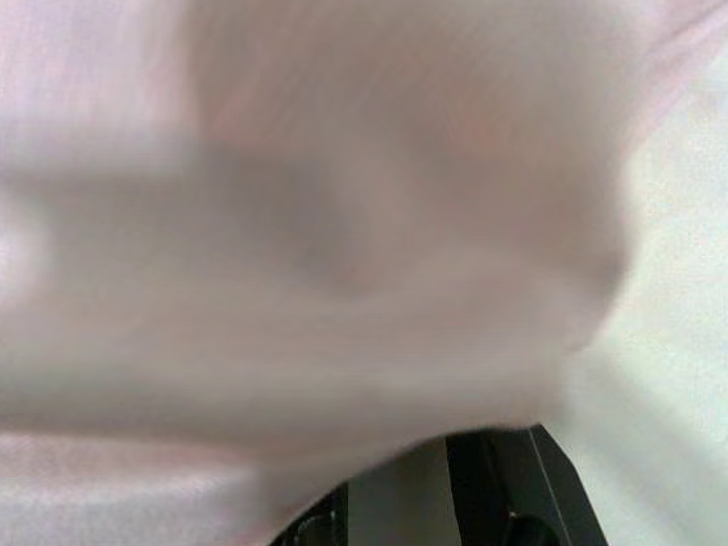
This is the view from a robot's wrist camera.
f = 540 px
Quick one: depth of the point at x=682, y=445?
9.3 cm.
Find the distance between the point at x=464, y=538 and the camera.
7.6 cm.
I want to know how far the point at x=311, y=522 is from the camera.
6.2 cm.
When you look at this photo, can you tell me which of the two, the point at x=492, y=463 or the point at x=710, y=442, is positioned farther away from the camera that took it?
The point at x=710, y=442.
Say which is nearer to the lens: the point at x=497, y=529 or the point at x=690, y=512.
The point at x=497, y=529.
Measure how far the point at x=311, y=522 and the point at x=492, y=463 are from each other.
2.5 cm.
